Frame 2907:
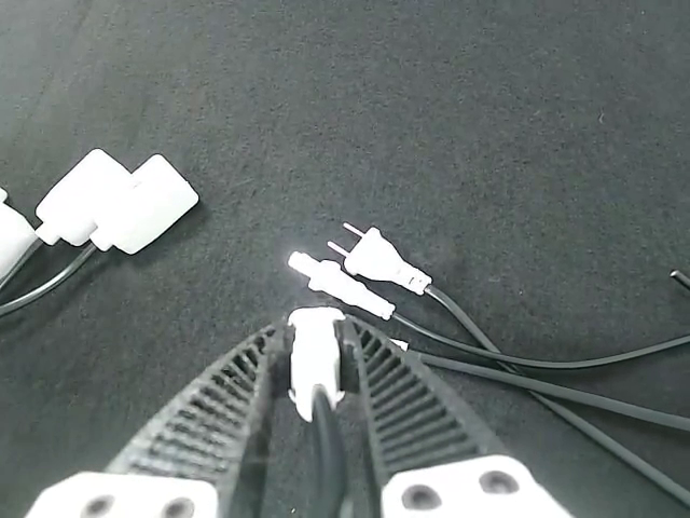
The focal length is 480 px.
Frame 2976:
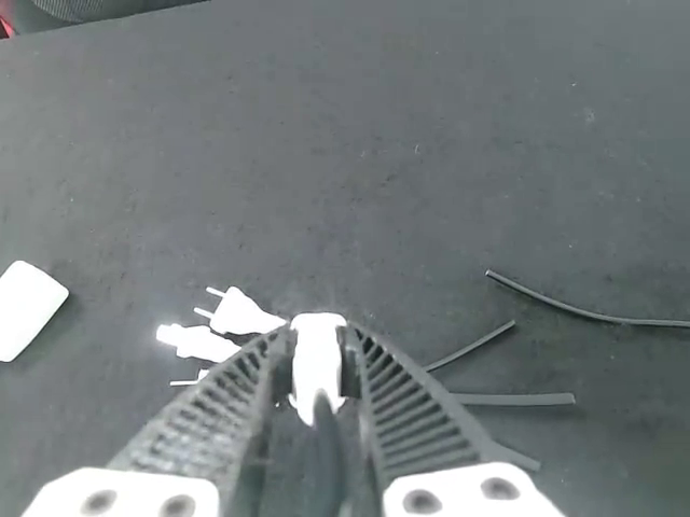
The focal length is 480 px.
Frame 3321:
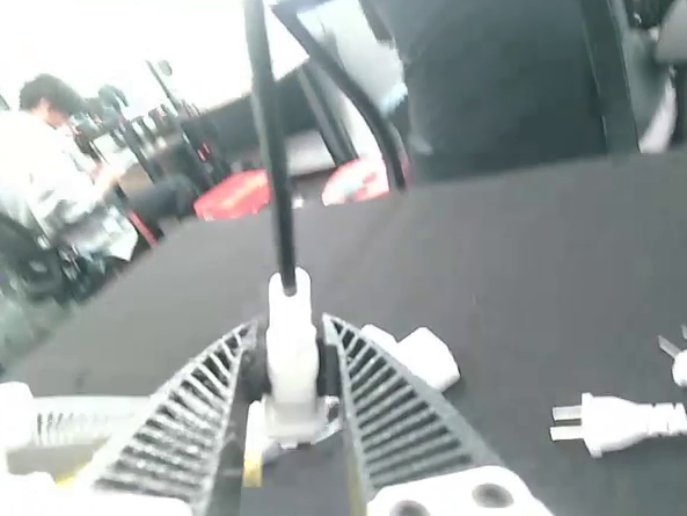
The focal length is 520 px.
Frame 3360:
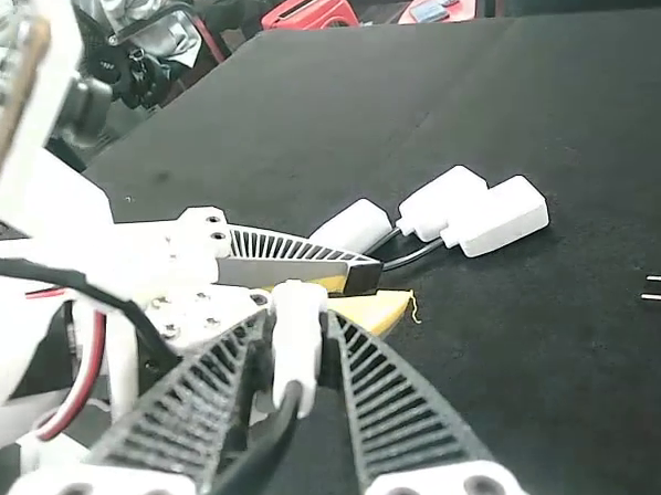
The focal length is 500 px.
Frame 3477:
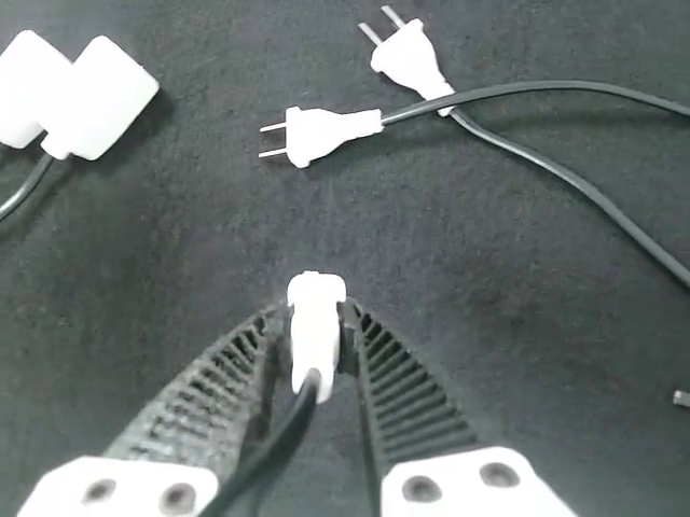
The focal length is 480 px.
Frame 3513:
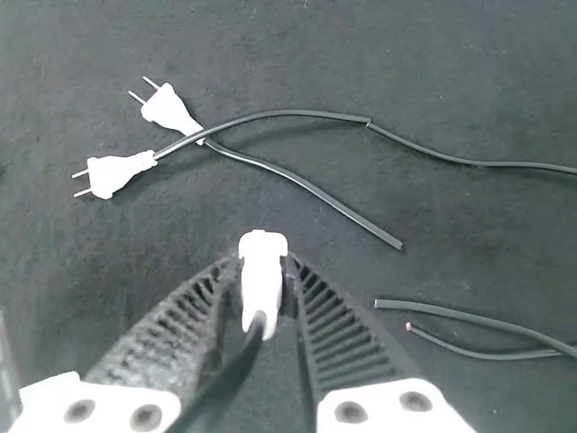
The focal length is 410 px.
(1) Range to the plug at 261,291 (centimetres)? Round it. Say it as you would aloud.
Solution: twelve centimetres
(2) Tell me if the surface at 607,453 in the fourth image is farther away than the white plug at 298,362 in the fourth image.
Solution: yes
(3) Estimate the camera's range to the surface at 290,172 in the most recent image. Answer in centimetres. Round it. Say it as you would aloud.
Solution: twenty-three centimetres
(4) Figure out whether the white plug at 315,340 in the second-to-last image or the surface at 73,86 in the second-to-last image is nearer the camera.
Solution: the white plug at 315,340 in the second-to-last image
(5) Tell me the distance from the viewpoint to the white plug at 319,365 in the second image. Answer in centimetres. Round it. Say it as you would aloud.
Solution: twelve centimetres
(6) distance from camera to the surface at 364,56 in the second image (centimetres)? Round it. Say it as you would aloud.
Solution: thirty-one centimetres
